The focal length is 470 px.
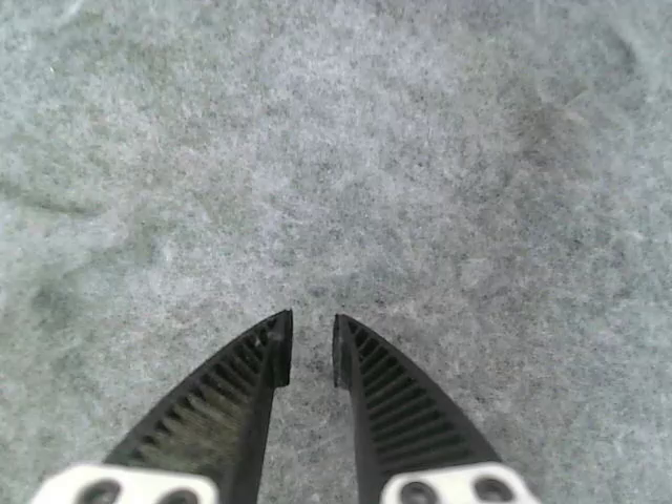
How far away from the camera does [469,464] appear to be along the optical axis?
0.084m

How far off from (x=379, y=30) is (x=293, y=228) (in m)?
0.068

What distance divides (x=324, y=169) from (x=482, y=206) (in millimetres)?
50

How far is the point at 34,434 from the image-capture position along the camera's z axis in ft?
0.420

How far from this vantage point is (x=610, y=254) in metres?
0.149

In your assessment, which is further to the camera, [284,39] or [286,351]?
[284,39]

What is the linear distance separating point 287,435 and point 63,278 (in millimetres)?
76

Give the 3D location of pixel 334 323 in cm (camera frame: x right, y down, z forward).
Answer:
(-0.3, 2.0, 13.3)

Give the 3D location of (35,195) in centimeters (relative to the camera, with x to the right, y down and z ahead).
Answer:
(-8.8, -1.6, 13.4)

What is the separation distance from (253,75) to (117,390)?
99mm

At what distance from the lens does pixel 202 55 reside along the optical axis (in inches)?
5.59

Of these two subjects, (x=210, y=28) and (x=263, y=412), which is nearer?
(x=263, y=412)

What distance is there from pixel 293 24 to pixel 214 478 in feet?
0.418

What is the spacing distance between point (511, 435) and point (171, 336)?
0.103 metres

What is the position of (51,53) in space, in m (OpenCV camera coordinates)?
(-0.085, -0.058, 0.137)

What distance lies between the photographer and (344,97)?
0.145m

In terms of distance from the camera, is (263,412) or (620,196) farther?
(620,196)

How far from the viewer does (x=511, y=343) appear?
14.3cm

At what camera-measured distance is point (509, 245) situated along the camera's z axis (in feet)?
0.478

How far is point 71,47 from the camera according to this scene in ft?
0.454

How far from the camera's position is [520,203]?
0.147 metres
